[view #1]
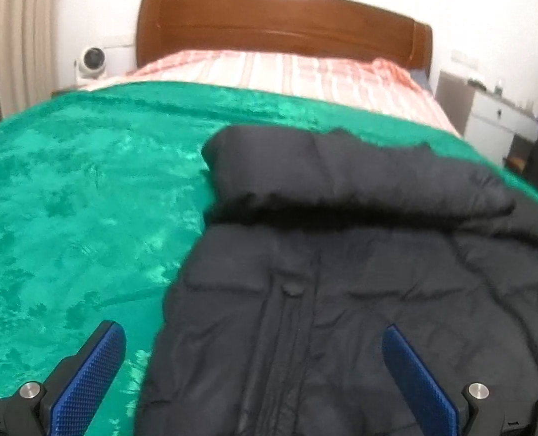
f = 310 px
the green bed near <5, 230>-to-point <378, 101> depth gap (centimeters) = 114.6
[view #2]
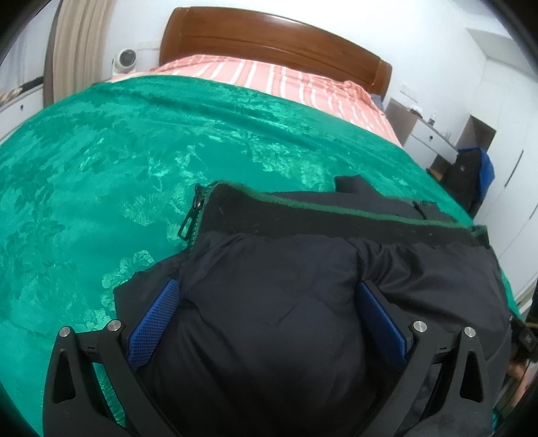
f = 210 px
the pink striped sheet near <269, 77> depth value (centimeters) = 100.1
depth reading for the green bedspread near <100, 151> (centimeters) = 20.9
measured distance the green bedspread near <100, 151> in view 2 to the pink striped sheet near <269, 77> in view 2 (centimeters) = 113.1
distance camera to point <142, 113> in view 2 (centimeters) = 31.7
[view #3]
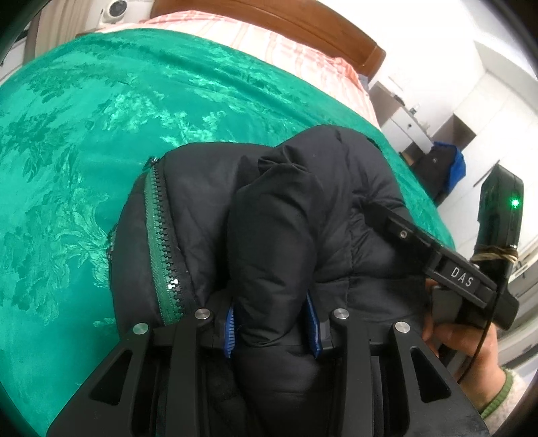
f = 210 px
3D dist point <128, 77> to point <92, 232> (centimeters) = 29.9
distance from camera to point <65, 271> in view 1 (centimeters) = 21.0
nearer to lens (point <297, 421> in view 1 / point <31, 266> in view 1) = point <297, 421> in view 1
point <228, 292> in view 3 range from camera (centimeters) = 9.1
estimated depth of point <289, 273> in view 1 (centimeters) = 22.0
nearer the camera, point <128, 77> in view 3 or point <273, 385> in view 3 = point <273, 385> in view 3
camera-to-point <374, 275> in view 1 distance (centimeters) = 22.2
